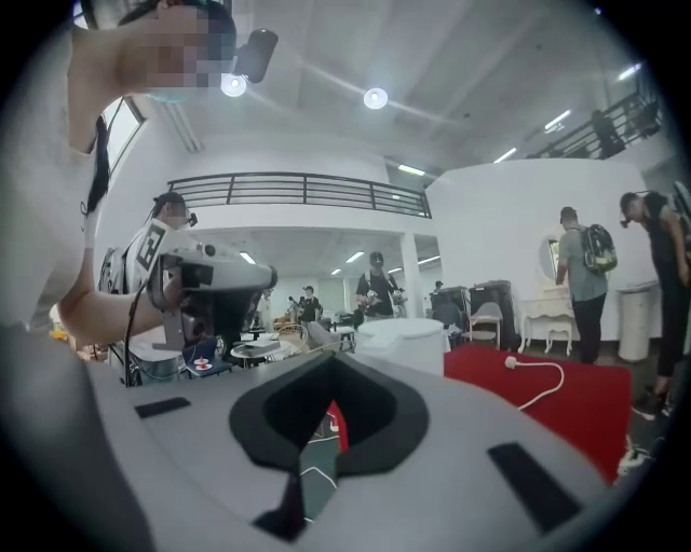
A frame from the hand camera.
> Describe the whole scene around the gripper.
A grey gripper with black jaws fills the foreground, and a person on the left holds a similar device with a black-and-white marker on it. Behind them is a large white hall with ceiling lights, a railed upper level, a red-topped surface with a white cable on it, and assorted furniture. Several other people stand around the room, including one wearing a backpack near a white dressing table.
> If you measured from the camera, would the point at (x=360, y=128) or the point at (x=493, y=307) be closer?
point at (x=493, y=307)
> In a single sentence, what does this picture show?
It shows a fisheye view over a grey and black gripper into a bright, busy indoor hall where several people are standing among tables and chairs.
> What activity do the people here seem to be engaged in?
People seem to be using hand-held gripper devices and head-worn gear, perhaps to record demonstrations.
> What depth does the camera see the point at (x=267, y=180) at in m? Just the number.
2.64
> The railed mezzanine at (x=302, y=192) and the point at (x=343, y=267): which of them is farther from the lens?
point at (x=343, y=267)
